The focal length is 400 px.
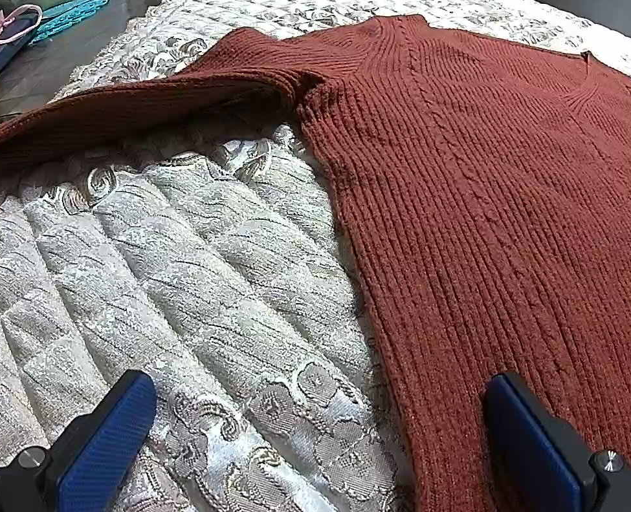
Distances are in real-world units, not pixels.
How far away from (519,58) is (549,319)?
26.3 cm

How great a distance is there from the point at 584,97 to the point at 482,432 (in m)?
0.276

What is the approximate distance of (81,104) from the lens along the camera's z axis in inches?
6.35

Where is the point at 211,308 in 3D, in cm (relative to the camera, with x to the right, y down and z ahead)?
(-3.5, 1.8, 13.2)

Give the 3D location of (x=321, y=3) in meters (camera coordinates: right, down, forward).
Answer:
(0.007, -0.265, 0.358)

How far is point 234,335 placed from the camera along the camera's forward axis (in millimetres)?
125

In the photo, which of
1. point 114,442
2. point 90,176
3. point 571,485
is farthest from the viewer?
point 90,176

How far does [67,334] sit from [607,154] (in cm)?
29.2

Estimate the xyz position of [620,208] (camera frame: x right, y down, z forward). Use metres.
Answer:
(0.156, -0.025, 0.159)

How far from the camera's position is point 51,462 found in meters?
0.064

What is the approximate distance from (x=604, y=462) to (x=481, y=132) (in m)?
0.171

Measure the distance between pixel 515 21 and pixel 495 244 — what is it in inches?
16.01

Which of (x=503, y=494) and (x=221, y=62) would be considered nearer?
(x=503, y=494)

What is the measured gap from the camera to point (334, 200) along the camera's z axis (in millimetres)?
160

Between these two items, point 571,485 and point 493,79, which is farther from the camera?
point 493,79

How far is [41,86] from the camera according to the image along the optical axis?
263 mm

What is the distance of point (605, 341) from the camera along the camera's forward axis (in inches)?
4.47

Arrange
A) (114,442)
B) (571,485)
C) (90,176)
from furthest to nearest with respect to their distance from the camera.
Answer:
1. (90,176)
2. (114,442)
3. (571,485)

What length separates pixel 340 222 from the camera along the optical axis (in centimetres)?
15.3

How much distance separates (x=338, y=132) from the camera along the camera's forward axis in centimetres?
18.1

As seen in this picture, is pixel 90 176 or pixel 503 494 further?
pixel 90 176

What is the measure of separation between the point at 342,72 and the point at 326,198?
8.9cm

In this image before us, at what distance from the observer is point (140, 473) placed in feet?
0.311
